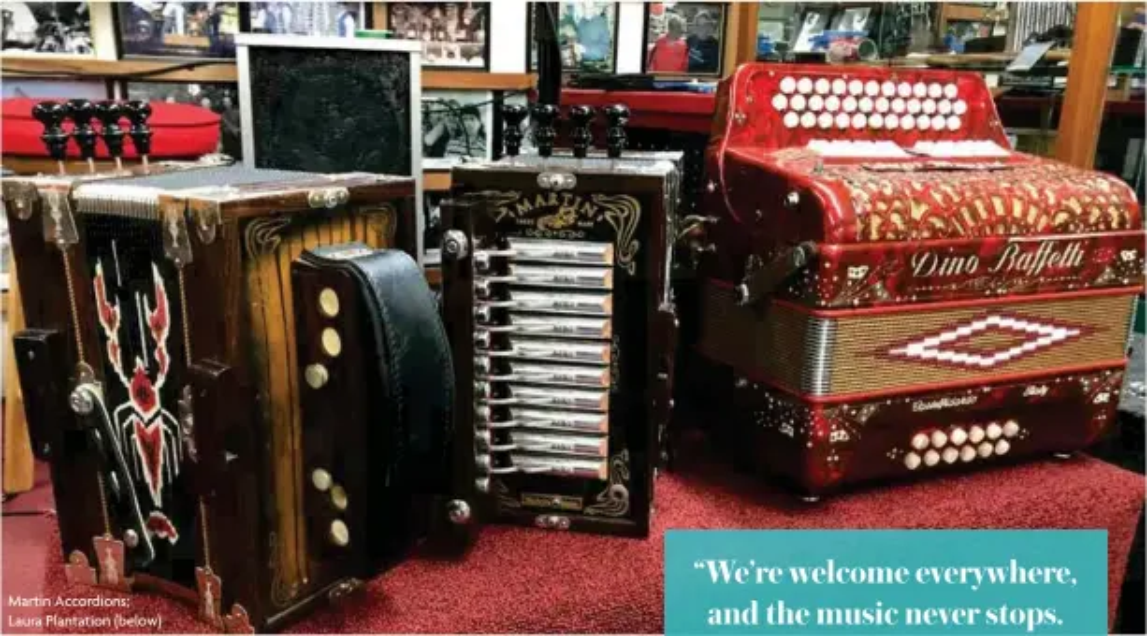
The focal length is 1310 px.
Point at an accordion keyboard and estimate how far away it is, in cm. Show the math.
Position in the image: (543, 358)
Edge pixels: (543, 472), (545, 240)
Apparent size = sqrt((545 - 543)^2 + (472 - 240)^2) = 232 px
Physical size: about 17.6 cm
Distance = focal length * physical size / apparent size = 1310 * 17.6 / 232 = 99.4 cm
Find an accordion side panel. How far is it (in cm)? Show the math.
Position in the image: (283, 365)
Edge pixels: (272, 601), (302, 216)
Apparent size = sqrt((302 - 272)^2 + (601 - 216)^2) = 386 px
Physical size: about 25.3 cm
Distance = focal length * physical size / apparent size = 1310 * 25.3 / 386 = 85.9 cm
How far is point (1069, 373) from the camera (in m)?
1.139
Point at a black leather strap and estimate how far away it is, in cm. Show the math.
Position in the image: (403, 358)
Edge pixels: (373, 249), (438, 489)
Apparent size = sqrt((438 - 373)^2 + (489 - 249)^2) = 249 px
Physical size: about 15.6 cm
Distance = focal length * physical size / apparent size = 1310 * 15.6 / 249 = 82.1 cm
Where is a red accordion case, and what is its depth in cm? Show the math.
Position in the image: (908, 277)
Edge pixels: (710, 146), (1114, 408)
Apparent size = sqrt((1114 - 710)^2 + (408 - 146)^2) = 482 px
Physical size: about 40.0 cm
Distance = focal length * physical size / apparent size = 1310 * 40.0 / 482 = 108.7 cm
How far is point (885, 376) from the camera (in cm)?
105.1
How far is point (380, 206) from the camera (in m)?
0.904
